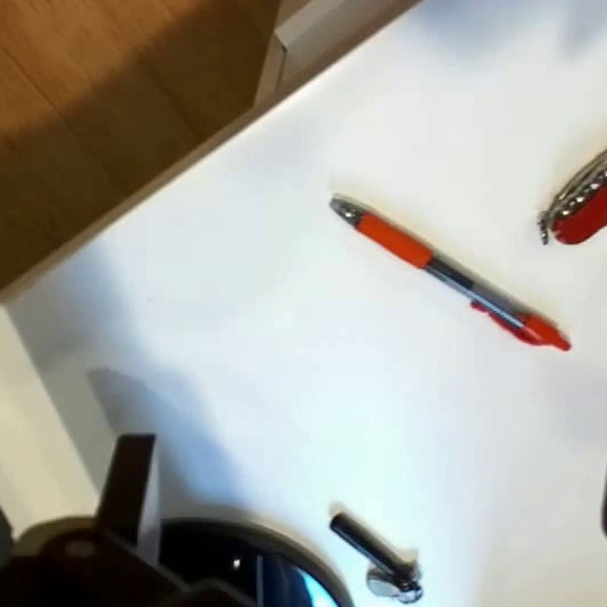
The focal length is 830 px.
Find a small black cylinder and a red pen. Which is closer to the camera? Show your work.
Small black cylinder: pixel (368, 549), depth ≈ 50.5 cm
Red pen: pixel (454, 273), depth ≈ 39.7 cm
Compare the depths: 39.7 < 50.5
Closer to the camera: red pen
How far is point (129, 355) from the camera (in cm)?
45.0
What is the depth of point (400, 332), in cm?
42.7
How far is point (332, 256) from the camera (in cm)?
40.8
